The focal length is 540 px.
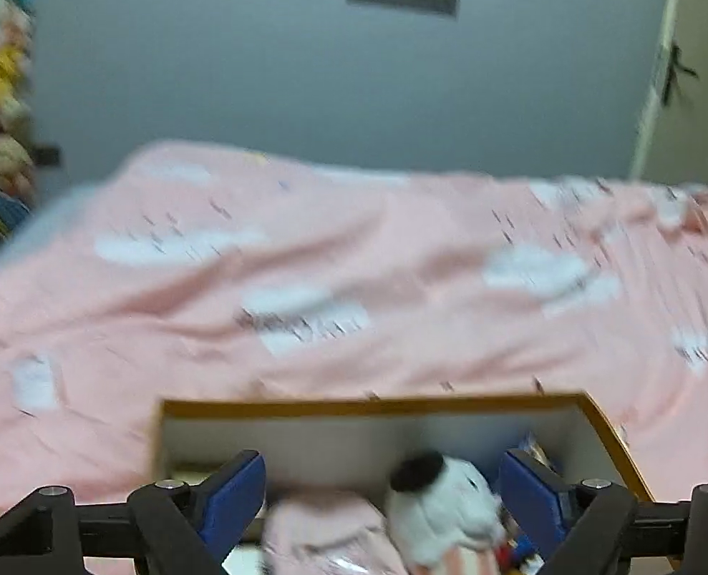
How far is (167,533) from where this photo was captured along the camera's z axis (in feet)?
0.26

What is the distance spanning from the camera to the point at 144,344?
1.555 feet

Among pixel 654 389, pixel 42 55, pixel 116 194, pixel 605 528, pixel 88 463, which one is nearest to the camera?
pixel 605 528

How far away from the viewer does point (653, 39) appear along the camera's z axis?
65.66 inches

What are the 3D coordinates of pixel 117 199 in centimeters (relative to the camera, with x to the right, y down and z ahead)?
(-38.6, -15.0, 82.6)

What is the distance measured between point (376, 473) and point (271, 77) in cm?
163.0

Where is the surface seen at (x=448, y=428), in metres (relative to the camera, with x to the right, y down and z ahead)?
(0.063, 0.094, 0.354)

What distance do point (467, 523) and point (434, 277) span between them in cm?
38.8

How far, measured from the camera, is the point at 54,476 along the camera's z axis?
0.30 meters

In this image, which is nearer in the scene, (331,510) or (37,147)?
(331,510)

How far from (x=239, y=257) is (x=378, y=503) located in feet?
1.13

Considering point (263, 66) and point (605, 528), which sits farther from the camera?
point (263, 66)

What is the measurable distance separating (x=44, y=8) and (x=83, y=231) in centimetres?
144.7

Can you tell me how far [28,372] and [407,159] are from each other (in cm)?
163.1

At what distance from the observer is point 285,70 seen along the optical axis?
1723 millimetres

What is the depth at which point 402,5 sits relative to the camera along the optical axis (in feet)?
5.46

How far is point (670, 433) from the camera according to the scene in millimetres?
432

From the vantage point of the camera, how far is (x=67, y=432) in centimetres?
34.1

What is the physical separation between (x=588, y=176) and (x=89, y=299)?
73.25 inches

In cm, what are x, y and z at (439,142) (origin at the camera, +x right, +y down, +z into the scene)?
(29.7, -51.3, 185.9)

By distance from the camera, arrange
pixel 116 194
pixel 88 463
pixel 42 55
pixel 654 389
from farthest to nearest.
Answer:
1. pixel 42 55
2. pixel 116 194
3. pixel 654 389
4. pixel 88 463

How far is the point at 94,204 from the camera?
2.638 ft

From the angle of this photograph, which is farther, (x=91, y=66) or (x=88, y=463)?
(x=91, y=66)
